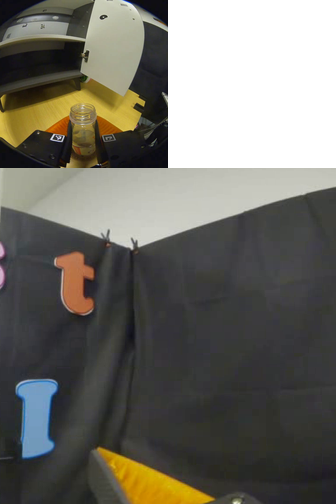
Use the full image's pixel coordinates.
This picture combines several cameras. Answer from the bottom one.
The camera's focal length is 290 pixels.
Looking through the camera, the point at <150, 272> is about 125.9 cm away.
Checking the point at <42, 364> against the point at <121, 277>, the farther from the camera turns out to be the point at <121, 277>.
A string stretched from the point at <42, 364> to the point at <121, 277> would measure 59.8 cm.
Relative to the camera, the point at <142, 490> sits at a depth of 10.7 cm.
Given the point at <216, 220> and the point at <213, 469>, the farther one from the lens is the point at <216, 220>.
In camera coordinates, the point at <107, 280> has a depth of 116.1 cm.
